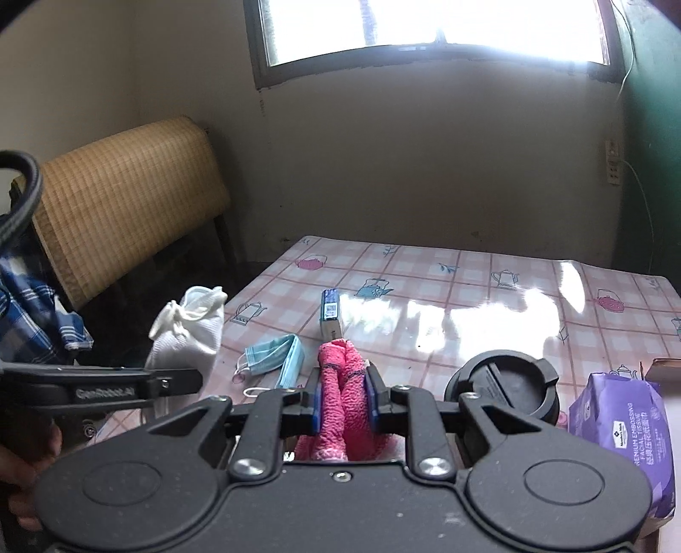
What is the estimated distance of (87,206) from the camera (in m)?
0.683

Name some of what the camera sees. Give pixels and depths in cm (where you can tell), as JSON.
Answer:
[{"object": "purple tissue pack", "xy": [626, 430]}, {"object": "woven bench", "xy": [124, 196], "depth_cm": 79.3}, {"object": "pink cloth", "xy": [343, 383], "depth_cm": 12.3}, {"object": "small blue box", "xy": [330, 313], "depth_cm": 42.2}, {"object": "black lid", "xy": [502, 383], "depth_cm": 19.8}]

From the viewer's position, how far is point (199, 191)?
106.1 cm

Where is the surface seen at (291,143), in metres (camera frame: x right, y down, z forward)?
(-0.209, -0.631, 1.164)

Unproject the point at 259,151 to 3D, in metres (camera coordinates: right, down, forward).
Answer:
(-0.355, -0.631, 1.219)

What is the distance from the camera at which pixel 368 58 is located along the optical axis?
899mm

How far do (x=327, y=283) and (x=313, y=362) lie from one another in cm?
20.2

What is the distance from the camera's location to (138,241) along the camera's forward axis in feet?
2.842

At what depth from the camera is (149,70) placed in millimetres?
1083

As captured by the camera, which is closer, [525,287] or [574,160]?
[525,287]

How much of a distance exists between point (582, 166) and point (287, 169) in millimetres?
1184

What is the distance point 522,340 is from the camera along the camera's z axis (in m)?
0.391

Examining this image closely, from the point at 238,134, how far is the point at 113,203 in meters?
0.657

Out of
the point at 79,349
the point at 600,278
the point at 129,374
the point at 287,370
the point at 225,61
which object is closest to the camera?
the point at 129,374

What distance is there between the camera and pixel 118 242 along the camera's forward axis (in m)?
0.799

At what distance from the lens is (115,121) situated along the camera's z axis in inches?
44.12

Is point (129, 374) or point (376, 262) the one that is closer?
point (129, 374)

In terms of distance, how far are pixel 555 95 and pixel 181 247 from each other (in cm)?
151.9
